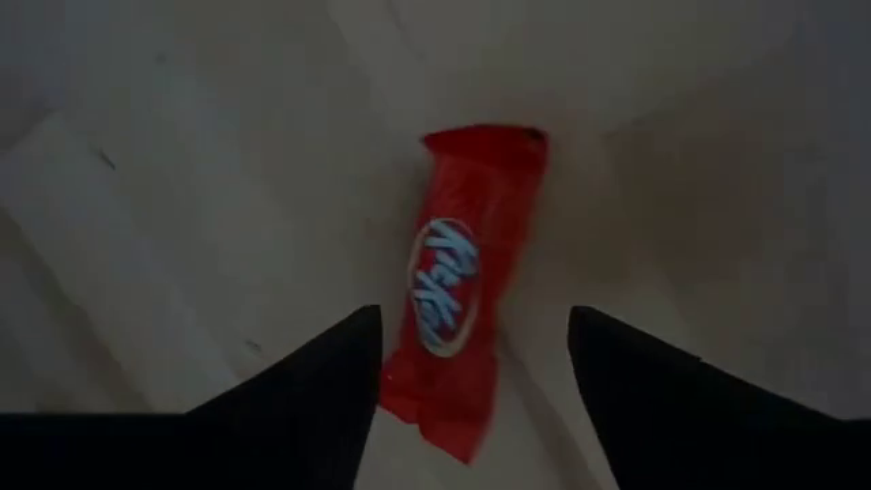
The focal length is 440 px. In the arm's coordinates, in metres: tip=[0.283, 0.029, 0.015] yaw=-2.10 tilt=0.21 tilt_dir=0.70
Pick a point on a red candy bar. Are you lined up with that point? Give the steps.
Red candy bar: pixel (491, 157)
Where the gripper would land: (481, 323)
Offset right in the picture ≈ 0.000 m
Offset up in the picture ≈ 0.039 m
Picture right, in the arm's axes = (cos(yaw), sin(yaw)) = (cos(-2.10), sin(-2.10)) = (-0.505, -0.863)
Picture up, in the arm's axes = (-sin(yaw), cos(yaw)) = (0.863, -0.505)
Move = offset right × picture right + offset up × picture up = 0.000 × (-0.505, -0.863) + 0.039 × (0.863, -0.505) = (0.034, -0.020) m
Goal = tip + move = (0.283, 0.029) + (0.034, -0.020) = (0.317, 0.009) m
Distance to move = √(0.034² + (-0.020)²) = 0.039 m
Lined up (within 0.02 m)? 0.039 ≥ 0.02, so no
